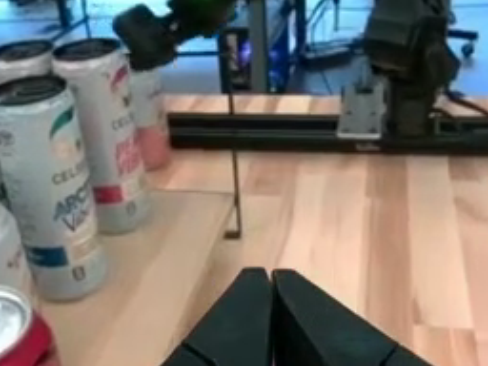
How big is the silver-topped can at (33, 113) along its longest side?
16.1 centimeters
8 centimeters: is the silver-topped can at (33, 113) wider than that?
no
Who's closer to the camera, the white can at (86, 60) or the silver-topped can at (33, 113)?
the silver-topped can
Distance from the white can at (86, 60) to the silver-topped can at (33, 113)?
9.9 centimeters
